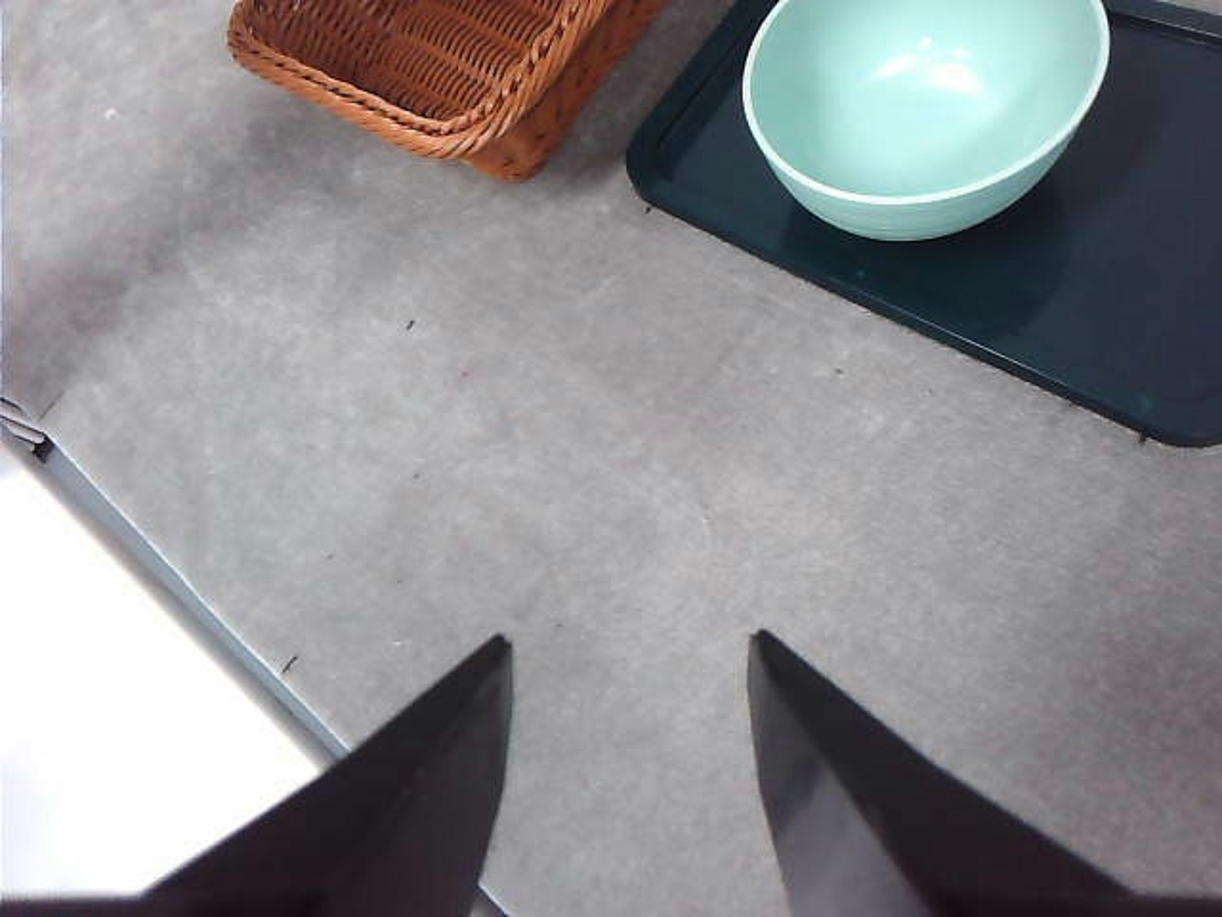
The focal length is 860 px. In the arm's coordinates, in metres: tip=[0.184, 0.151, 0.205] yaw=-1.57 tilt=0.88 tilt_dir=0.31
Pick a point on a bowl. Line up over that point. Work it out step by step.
Bowl: pixel (923, 107)
Spot straight below the gripper: (817, 783)
Gap right in the image ≈ 0.066 m
Gap up in the image ≈ 0.252 m
Image right, in the arm's axes = (cos(yaw), sin(yaw)) = (cos(-1.57), sin(-1.57)) = (0.001, -1.000)
Image up, in the arm's axes = (-sin(yaw), cos(yaw)) = (1.000, 0.001)
Move = gap right × image right + gap up × image up = 0.066 × (0.001, -1.000) + 0.252 × (1.000, 0.001) = (0.252, -0.066) m
Target = tip + move = (0.184, 0.151) + (0.252, -0.066) = (0.436, 0.085) m
Length of the move = √(0.252² + (-0.066)²) = 0.260 m
Lined up before moving (within 0.02 m)? 0.260 ≥ 0.02, so no
